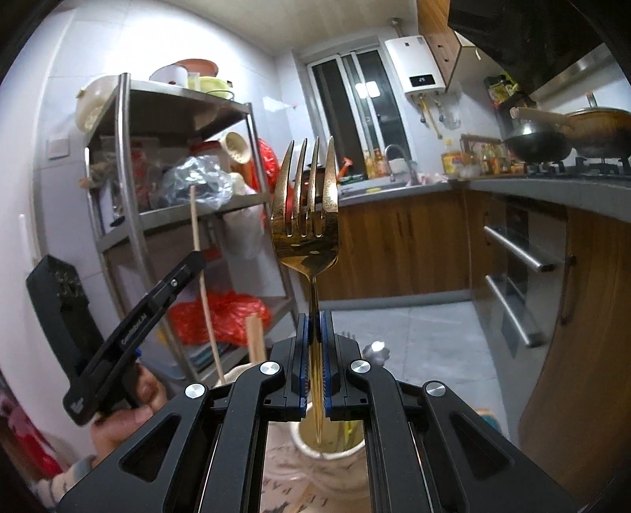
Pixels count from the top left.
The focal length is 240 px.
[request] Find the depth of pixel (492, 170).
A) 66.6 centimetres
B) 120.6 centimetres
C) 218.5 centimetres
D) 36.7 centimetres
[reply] B)
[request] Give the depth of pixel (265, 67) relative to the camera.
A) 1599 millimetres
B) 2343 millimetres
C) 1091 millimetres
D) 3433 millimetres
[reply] A)
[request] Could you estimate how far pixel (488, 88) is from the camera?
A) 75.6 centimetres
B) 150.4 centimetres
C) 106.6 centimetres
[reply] C)
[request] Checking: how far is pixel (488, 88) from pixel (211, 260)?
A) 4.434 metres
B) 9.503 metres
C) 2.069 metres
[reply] C)
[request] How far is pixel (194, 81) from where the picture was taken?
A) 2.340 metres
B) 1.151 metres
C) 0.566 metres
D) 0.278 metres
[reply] C)
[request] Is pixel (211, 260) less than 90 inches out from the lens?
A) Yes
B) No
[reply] A)
